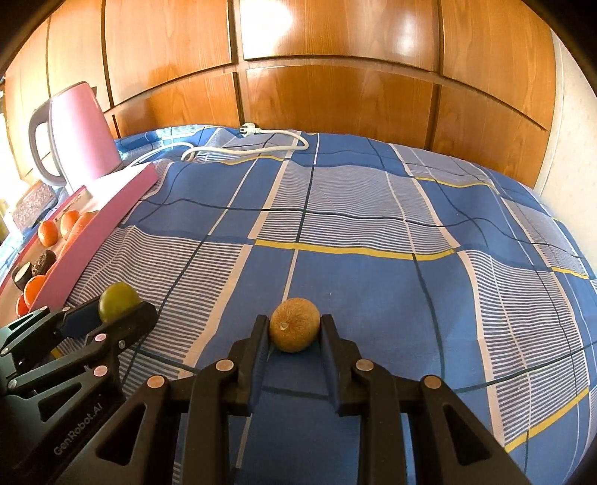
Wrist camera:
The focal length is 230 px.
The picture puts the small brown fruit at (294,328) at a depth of 10.3 cm.
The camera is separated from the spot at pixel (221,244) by 17.6 cm.
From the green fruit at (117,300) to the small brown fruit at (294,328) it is 10.8 cm.
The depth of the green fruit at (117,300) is 10.8 cm.
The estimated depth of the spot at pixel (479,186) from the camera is 24.6 cm.
